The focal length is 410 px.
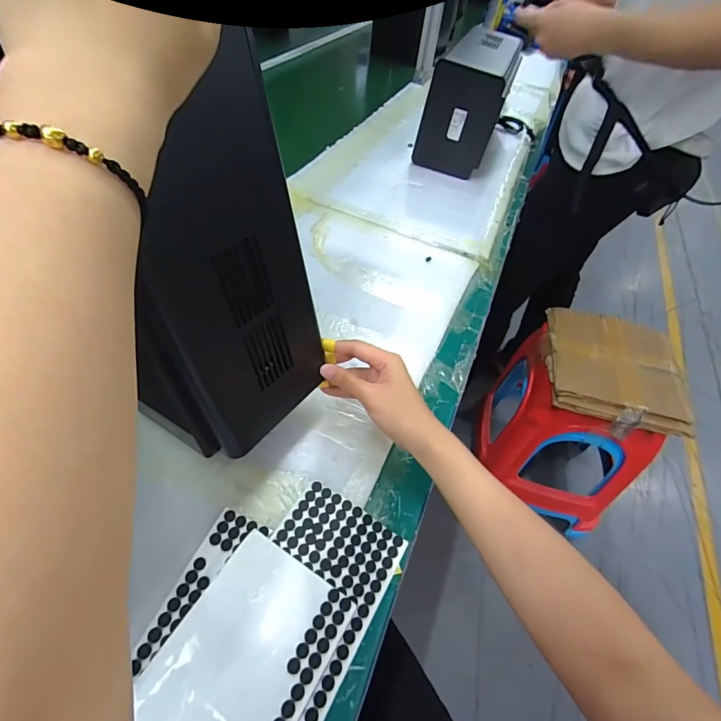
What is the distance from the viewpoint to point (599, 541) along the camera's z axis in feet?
3.694

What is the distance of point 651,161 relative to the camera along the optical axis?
30.62 inches

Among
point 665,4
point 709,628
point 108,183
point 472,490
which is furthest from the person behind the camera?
point 709,628

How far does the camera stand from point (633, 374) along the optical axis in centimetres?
85.0

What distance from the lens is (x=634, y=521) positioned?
117.4cm

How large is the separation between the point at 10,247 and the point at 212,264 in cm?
16.9

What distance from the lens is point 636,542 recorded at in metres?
1.131

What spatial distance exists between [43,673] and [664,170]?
3.486ft

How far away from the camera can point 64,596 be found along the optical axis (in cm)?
9.0

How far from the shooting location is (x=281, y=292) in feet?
1.095

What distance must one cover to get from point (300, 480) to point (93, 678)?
0.314 metres

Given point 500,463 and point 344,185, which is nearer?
point 344,185

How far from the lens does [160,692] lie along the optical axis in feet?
0.929

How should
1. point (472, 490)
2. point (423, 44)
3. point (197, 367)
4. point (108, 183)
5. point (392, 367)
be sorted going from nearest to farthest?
point (108, 183) < point (197, 367) < point (472, 490) < point (392, 367) < point (423, 44)

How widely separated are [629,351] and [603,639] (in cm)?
75.4

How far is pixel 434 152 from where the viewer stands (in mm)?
855

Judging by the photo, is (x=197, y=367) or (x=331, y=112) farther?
(x=331, y=112)

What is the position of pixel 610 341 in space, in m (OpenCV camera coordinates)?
(0.552, -0.042, 0.904)

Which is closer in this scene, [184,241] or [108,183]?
[108,183]

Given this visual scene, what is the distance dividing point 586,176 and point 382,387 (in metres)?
0.711

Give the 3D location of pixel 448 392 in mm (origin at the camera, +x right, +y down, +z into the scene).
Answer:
(109, 39, 504)

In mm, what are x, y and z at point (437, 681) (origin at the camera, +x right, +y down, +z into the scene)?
(173, 723, 923)

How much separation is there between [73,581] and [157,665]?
274mm
